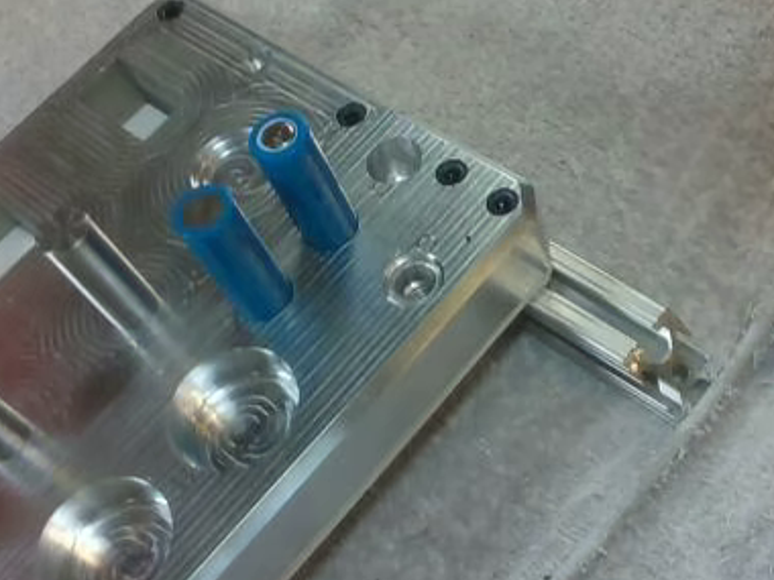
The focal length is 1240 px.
the blue cylinder at (286, 149) grasp width (centimetres): 1.7
the blue cylinder at (286, 149) observed depth (centimetres): 35.2
